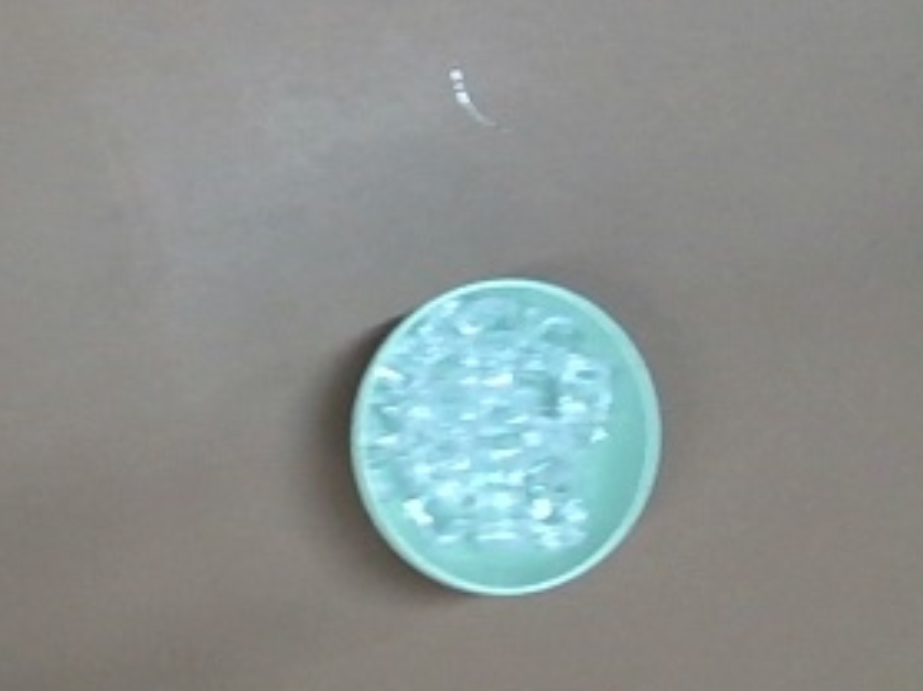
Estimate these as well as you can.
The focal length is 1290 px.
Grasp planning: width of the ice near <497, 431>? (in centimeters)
Probably around 10.7cm.
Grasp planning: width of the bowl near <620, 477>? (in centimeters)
Probably around 13.5cm.
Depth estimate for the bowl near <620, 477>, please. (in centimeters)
56.5cm from the camera.
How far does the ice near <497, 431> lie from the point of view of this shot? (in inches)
It's 22.3in away.
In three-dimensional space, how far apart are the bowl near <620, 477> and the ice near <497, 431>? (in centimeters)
They're about 5.7cm apart.
